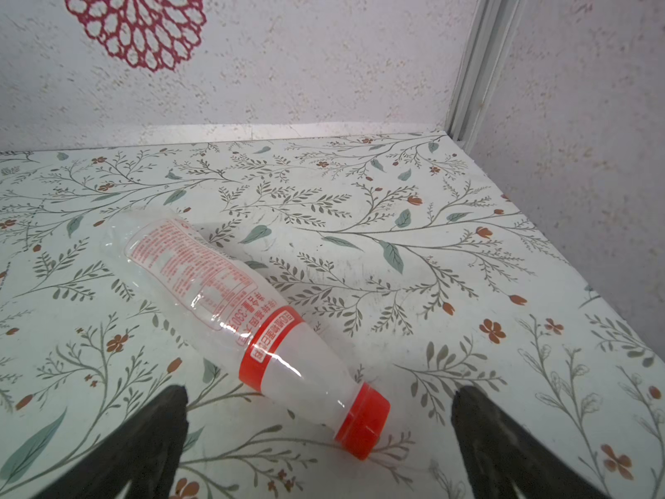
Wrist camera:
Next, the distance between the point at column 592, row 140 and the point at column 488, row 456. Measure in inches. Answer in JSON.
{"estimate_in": 12.9}
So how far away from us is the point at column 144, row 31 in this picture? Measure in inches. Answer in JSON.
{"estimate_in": 14.1}
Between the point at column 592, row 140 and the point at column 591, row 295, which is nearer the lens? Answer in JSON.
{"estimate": "point at column 591, row 295"}
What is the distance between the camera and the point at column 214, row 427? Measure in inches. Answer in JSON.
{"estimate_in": 6.3}
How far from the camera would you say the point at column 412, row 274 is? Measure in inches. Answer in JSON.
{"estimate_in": 9.5}
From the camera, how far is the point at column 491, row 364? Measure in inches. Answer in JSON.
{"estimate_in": 7.5}
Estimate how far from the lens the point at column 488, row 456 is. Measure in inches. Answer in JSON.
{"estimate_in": 3.2}
